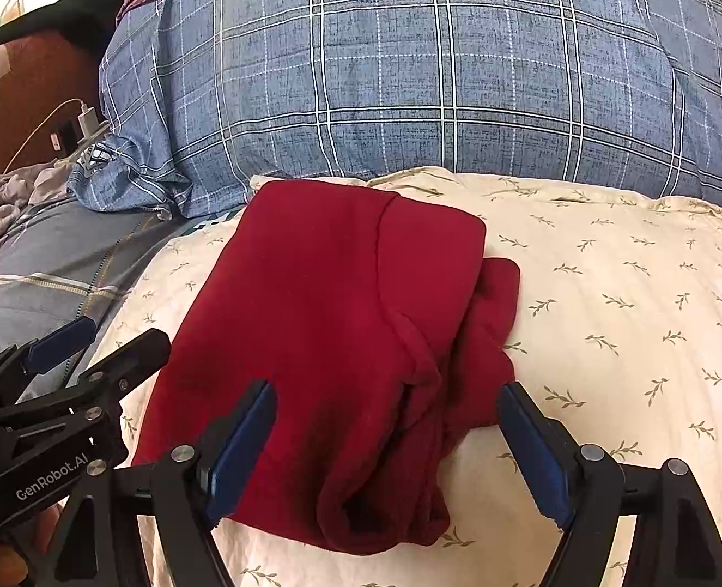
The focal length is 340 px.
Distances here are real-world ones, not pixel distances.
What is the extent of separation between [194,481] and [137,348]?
0.083 m

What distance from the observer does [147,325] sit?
284 millimetres

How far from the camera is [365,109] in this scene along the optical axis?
1.162 feet

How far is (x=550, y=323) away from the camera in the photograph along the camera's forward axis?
20.5 cm

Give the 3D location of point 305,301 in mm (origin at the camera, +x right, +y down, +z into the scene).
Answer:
(-32, 4, 194)

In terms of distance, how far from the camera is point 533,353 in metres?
0.192

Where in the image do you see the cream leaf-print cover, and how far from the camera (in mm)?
[649,330], 175 mm

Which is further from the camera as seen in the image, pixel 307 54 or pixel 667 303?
pixel 307 54

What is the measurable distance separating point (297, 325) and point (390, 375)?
0.217 ft

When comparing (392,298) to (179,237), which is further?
(179,237)

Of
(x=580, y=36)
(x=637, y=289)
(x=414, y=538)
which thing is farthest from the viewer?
(x=580, y=36)

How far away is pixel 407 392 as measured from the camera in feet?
0.458

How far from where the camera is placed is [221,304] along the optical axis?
0.669 ft

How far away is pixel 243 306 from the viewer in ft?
0.656

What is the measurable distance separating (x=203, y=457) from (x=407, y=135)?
1.239 feet

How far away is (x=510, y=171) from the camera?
0.360m

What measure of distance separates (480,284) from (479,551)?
162mm

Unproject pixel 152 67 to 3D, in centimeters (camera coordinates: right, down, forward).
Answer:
(-32.2, -33.8, 35.0)
